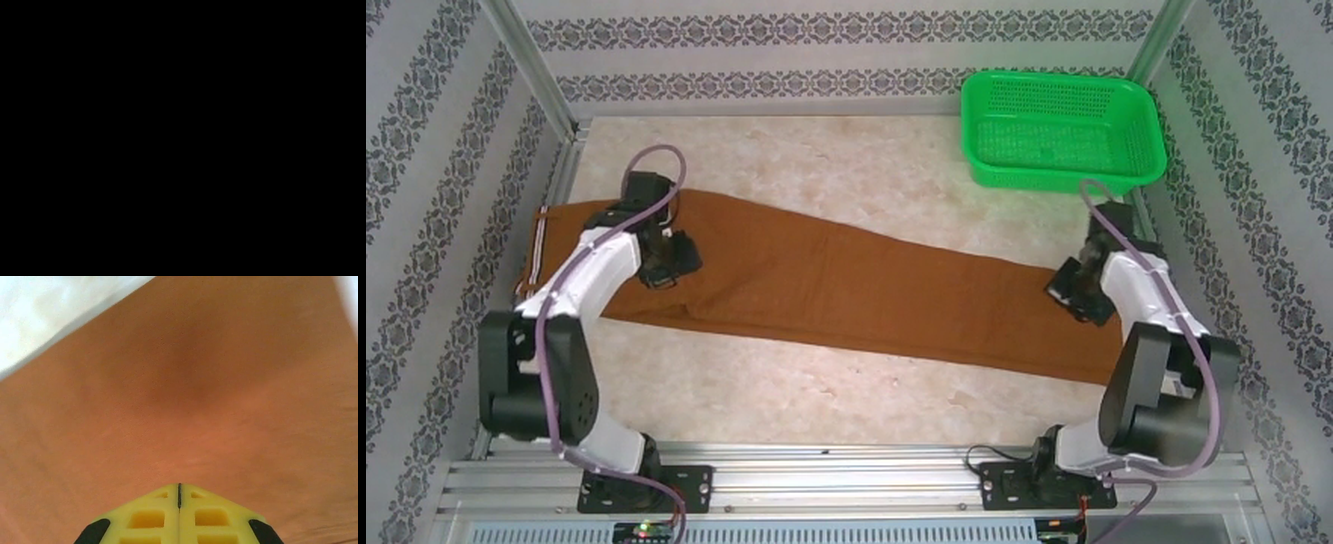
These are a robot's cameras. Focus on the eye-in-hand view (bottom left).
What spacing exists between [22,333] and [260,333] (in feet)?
0.466

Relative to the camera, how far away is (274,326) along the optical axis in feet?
0.392

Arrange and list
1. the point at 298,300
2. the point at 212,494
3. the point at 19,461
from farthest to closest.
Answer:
the point at 19,461 > the point at 298,300 > the point at 212,494

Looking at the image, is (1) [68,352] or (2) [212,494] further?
(1) [68,352]

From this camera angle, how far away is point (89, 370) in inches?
5.33

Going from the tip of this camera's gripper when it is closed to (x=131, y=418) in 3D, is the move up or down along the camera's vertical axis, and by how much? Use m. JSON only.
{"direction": "up", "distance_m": 0.031}

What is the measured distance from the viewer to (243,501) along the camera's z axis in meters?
0.145

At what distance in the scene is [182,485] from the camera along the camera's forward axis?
87 millimetres

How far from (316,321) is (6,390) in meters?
0.194

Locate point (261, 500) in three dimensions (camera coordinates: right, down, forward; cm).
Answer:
(5.4, 5.8, 14.4)

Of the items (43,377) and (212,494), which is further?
(43,377)

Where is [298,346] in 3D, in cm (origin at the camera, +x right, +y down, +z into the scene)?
(6.6, -3.6, 12.0)

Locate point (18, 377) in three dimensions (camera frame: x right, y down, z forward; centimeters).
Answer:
(-10.5, -2.2, 14.2)

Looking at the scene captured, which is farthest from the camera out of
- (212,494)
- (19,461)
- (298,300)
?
(19,461)

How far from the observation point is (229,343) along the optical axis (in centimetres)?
12.3

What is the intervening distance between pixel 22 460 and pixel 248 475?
15.8 centimetres

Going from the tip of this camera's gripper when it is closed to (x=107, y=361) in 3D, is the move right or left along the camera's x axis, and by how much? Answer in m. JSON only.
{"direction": "left", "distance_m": 0.044}

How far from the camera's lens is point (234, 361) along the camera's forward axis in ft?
0.411

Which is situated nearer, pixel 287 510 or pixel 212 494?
pixel 212 494

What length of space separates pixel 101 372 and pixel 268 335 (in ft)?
0.326

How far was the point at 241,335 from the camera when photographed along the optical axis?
4.80 inches

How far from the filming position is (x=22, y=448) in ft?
0.504

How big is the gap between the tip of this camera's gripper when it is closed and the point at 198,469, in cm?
5.1

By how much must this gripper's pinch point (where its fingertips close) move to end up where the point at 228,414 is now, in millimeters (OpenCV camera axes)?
(29, -34, 39)

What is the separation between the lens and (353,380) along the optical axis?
12.2 centimetres

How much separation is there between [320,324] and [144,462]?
0.131m

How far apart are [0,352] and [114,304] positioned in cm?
8.2
